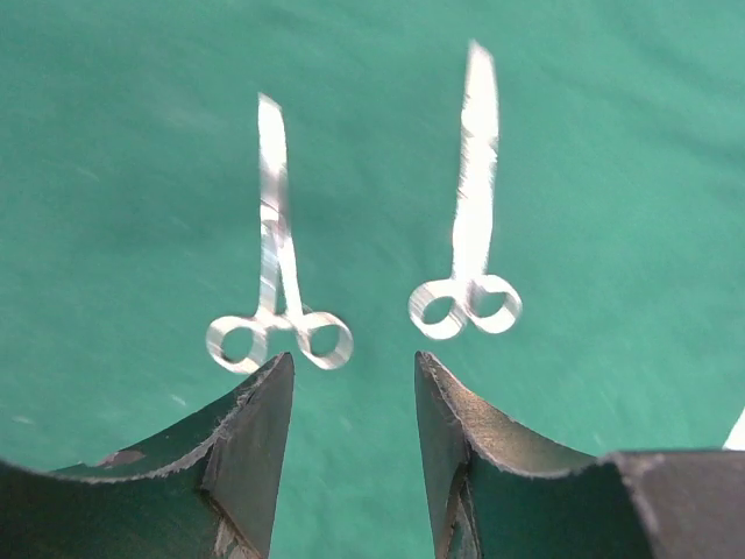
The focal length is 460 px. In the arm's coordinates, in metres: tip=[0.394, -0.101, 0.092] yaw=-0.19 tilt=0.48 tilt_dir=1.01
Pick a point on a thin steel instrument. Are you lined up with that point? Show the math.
Thin steel instrument: pixel (277, 249)
Where the gripper would land: (331, 275)
Offset right in the image ≈ -0.024 m
Offset up in the image ≈ 0.015 m
Image right, in the arm's axes = (cos(yaw), sin(yaw)) = (cos(-0.19), sin(-0.19)) = (0.982, -0.189)
Image up, in the arm's axes = (-sin(yaw), cos(yaw)) = (0.189, 0.982)
Move = offset right × image right + offset up × image up = -0.024 × (0.982, -0.189) + 0.015 × (0.189, 0.982) = (-0.021, 0.019) m
New position = tip + move = (0.394, -0.101) + (-0.021, 0.019) = (0.373, -0.082) m
Distance to move = √((-0.021)² + 0.019²) = 0.028 m
Lined up (within 0.02 m)? 0.028 ≥ 0.02, so no
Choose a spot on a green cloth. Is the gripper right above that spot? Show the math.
Green cloth: pixel (130, 150)
Where the gripper would land: (331, 275)
Offset right in the image ≈ -0.078 m
Offset up in the image ≈ 0.058 m
Image right, in the arm's axes = (cos(yaw), sin(yaw)) = (cos(-0.19), sin(-0.19)) = (0.982, -0.189)
Image up, in the arm's axes = (-sin(yaw), cos(yaw)) = (0.189, 0.982)
Move = offset right × image right + offset up × image up = -0.078 × (0.982, -0.189) + 0.058 × (0.189, 0.982) = (-0.066, 0.072) m
New position = tip + move = (0.394, -0.101) + (-0.066, 0.072) = (0.328, -0.029) m
Distance to move = √((-0.066)² + 0.072²) = 0.098 m
Lined up (within 0.02 m)? 0.098 ≥ 0.02, so no
